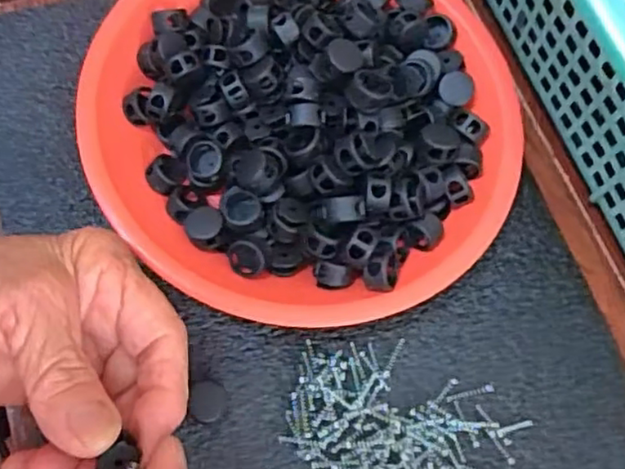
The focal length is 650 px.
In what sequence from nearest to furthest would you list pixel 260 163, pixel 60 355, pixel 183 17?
1. pixel 60 355
2. pixel 260 163
3. pixel 183 17

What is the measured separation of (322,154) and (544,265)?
12.1cm

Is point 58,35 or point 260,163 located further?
point 58,35

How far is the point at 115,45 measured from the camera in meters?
0.292

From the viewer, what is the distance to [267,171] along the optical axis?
27.4cm

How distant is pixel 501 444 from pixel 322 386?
7.8cm

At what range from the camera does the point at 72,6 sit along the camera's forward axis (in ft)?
1.059

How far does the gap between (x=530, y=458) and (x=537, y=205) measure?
116mm

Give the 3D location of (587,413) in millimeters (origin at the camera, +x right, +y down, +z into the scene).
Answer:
(117, 77, 298)

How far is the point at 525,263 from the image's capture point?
1.042ft

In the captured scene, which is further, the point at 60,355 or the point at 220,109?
the point at 220,109

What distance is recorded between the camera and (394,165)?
0.930 feet

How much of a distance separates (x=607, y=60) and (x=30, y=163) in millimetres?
254

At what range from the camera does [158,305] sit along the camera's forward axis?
8.95 inches

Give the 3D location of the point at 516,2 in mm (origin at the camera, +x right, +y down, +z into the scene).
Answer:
(99, -115, 333)

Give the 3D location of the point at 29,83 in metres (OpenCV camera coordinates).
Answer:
(-0.138, -0.074, 0.303)

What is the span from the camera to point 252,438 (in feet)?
0.887

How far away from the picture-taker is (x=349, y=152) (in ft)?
0.884

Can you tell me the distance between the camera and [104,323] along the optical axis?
0.750 feet

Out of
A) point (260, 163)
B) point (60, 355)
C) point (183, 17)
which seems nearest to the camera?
point (60, 355)

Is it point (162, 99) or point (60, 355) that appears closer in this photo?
point (60, 355)

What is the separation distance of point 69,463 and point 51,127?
6.43 inches

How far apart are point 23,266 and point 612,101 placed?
0.246 meters
